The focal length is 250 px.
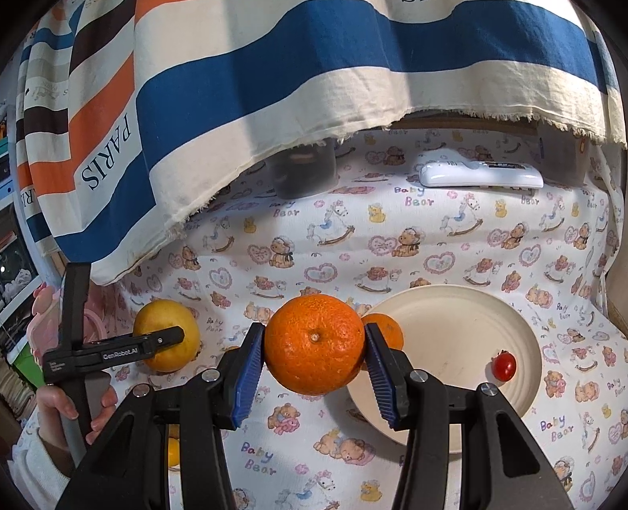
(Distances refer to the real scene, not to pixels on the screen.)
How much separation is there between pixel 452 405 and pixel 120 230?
36.0cm

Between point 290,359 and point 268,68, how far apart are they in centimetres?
20.0

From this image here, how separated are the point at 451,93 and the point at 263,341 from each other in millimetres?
290

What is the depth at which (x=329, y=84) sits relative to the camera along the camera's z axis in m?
0.132

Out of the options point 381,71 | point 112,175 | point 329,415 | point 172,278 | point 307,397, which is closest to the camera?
point 381,71

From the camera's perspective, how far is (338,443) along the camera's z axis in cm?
15.4

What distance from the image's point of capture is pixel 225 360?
0.086 metres

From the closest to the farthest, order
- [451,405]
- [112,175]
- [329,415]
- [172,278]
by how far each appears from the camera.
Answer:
1. [451,405]
2. [329,415]
3. [112,175]
4. [172,278]

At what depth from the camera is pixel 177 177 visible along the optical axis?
0.483 ft

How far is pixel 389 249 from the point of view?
240mm

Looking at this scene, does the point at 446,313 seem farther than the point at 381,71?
Yes

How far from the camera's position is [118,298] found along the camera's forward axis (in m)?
0.378

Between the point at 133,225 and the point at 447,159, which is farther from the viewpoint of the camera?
the point at 447,159

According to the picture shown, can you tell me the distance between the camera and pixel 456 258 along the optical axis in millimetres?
236

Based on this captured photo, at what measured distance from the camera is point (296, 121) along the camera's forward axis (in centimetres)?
16.9

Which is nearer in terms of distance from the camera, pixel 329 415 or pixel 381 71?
pixel 381 71

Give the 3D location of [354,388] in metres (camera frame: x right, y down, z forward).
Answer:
(0.032, 0.107, 0.176)

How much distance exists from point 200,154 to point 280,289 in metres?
0.188

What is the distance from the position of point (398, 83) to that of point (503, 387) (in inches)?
11.30

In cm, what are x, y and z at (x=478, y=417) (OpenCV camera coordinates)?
(5.3, 5.1, 5.2)

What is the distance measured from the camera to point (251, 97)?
0.552ft

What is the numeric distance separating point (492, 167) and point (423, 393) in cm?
22.7

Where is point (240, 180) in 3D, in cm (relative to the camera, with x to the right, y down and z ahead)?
(-11.6, -11.8, 36.5)
